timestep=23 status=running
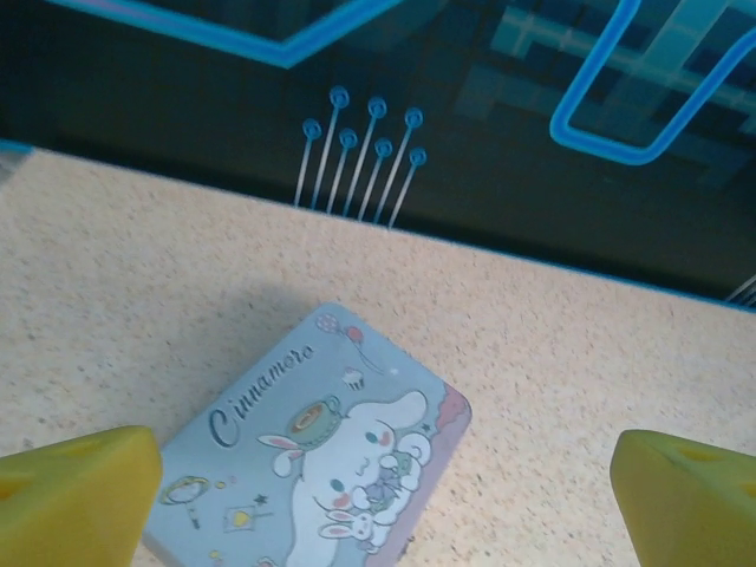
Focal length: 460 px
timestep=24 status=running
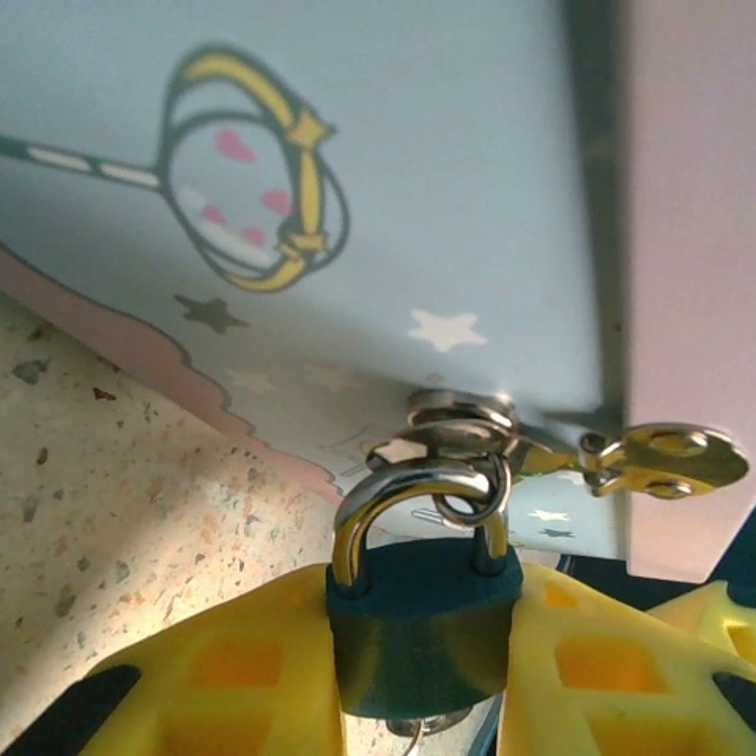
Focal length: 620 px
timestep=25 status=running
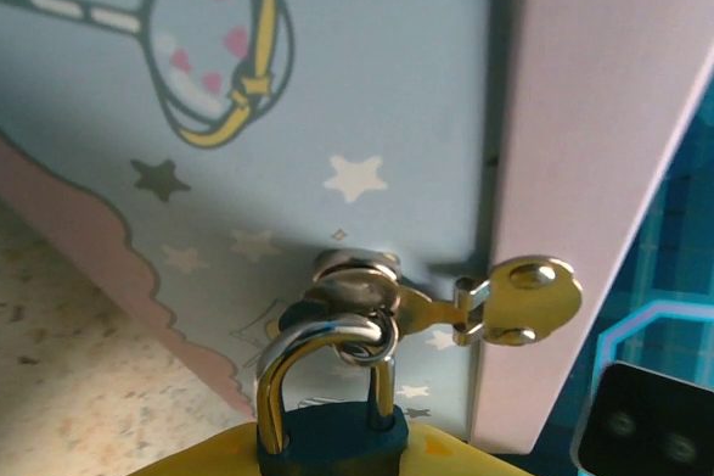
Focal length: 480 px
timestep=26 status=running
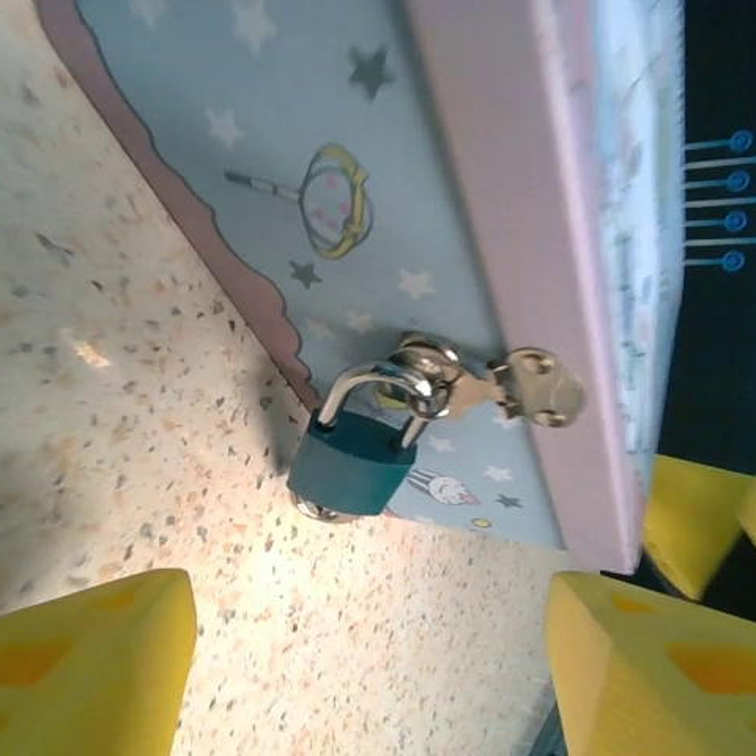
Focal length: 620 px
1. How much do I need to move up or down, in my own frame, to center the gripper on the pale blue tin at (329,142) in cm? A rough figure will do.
Up 6 cm.
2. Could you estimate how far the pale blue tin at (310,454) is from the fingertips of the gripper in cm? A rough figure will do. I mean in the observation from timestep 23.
18 cm.
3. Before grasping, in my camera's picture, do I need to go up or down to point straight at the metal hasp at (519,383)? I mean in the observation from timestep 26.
Up.
